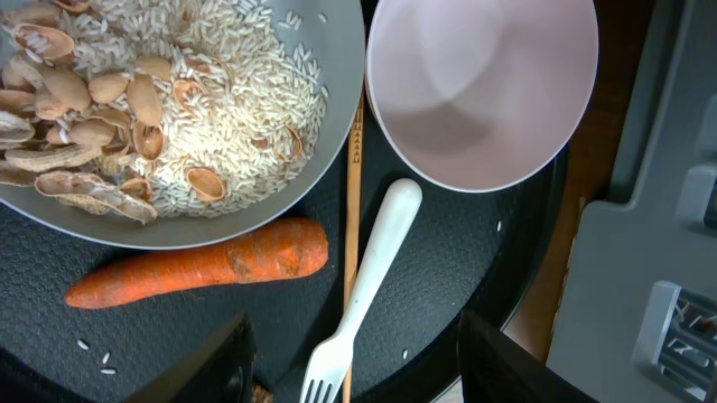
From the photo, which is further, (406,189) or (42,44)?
(406,189)

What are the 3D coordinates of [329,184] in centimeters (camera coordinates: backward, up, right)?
(-20.9, 1.0, -1.7)

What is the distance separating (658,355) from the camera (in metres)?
0.229

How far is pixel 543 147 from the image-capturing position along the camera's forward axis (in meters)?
0.191

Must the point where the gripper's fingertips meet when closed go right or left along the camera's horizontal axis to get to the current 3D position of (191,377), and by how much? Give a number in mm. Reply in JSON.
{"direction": "left", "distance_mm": 28}

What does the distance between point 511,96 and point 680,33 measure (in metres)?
0.103

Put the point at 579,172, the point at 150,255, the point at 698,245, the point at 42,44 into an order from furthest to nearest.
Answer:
the point at 579,172 > the point at 698,245 > the point at 150,255 > the point at 42,44

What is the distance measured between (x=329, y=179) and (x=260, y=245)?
0.055 metres

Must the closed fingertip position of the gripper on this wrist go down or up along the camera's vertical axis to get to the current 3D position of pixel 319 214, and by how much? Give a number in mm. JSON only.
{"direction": "up", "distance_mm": 27}

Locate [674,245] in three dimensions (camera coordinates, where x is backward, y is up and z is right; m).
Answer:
(-0.212, -0.026, 0.185)

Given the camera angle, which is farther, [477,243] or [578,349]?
[578,349]

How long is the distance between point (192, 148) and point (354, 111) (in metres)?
0.080

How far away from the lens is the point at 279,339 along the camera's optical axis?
22.4 centimetres

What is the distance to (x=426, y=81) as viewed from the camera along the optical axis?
0.207m

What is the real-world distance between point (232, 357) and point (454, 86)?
7.36 inches

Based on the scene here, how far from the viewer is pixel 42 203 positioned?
6.24 inches

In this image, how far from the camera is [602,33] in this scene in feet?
0.775

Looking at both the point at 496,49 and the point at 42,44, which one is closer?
the point at 42,44

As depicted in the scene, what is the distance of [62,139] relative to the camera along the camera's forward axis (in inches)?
5.93

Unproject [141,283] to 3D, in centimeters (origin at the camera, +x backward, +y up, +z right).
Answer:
(-17.5, -3.9, -10.5)

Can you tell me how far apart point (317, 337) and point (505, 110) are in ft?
0.591

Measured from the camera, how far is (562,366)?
287mm

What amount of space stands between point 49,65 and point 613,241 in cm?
32.5

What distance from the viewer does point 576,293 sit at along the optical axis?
27.2 cm

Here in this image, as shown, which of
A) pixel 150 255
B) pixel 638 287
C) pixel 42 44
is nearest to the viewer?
pixel 42 44

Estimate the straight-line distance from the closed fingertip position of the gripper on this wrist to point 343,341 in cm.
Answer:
13.9

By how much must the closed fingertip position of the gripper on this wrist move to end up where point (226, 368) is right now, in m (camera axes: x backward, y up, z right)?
(0.020, -0.001, -0.027)
